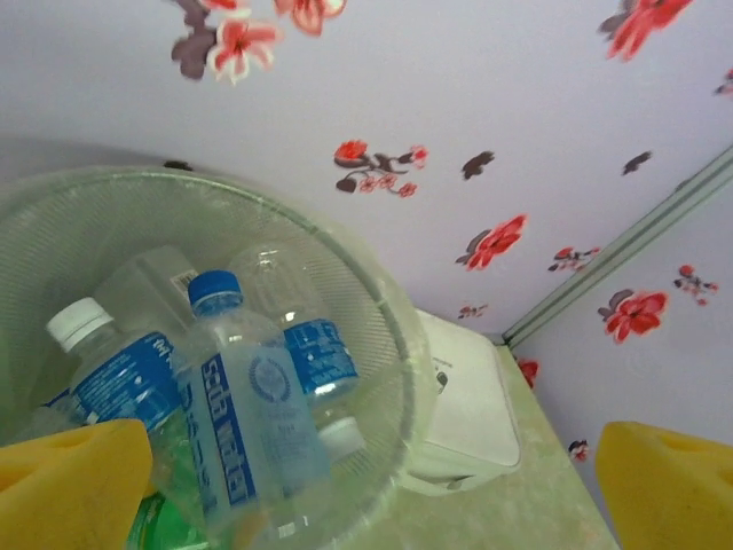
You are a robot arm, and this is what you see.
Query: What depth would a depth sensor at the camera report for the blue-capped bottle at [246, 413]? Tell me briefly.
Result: Somewhere near 0.227 meters.
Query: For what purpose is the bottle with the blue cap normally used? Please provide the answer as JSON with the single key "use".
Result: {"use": "holding a drink"}
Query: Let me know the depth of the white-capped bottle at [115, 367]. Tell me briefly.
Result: 0.255 meters, roughly.
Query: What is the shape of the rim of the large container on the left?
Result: Round
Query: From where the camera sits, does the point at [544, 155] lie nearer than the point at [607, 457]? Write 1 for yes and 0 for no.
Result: 0
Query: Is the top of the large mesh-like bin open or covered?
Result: Open
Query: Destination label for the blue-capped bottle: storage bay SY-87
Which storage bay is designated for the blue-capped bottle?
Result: The blue-capped bottle is designated for storage bay SY-87.
